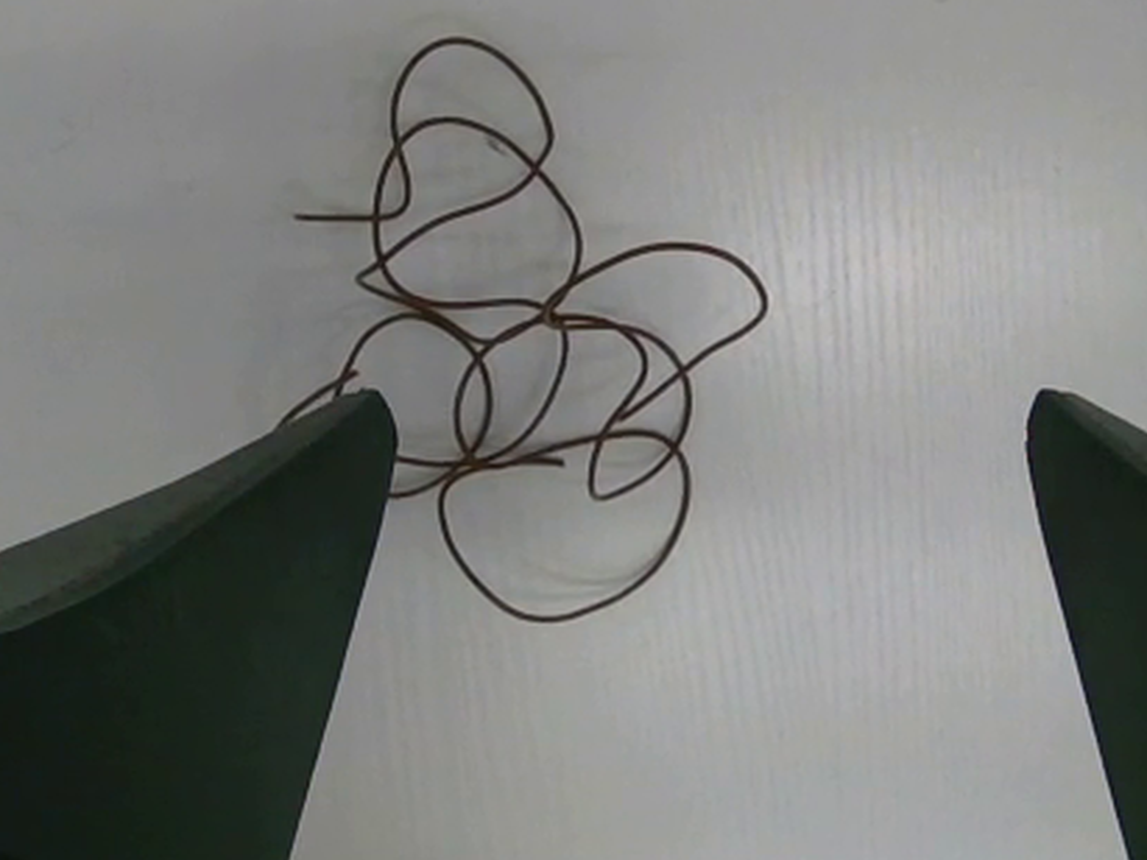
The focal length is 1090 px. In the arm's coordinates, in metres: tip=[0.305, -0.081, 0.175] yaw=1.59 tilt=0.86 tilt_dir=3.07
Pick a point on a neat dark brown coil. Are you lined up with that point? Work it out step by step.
Neat dark brown coil: at (660, 386)
Where the gripper would land, going straight down: (616, 349)
Error right in the image: about 0.013 m
Error up in the image: about -0.010 m
Image right, in the arm's axes = (cos(yaw), sin(yaw)) = (cos(1.59), sin(1.59)) = (-0.019, 1.000)
Image up, in the arm's axes = (-sin(yaw), cos(yaw)) = (-1.000, -0.019)
Move = error right * image right + error up * image up = 0.013 * (-0.019, 1.000) + (-0.010) * (-1.000, -0.019) = (0.010, 0.013) m
New position = tip + move = (0.305, -0.081) + (0.010, 0.013) = (0.315, -0.068) m
Distance to move = sqrt(0.010^2 + 0.013^2) = 0.016 m
Lined up (within 0.02 m)? 0.016 < 0.02, so yes
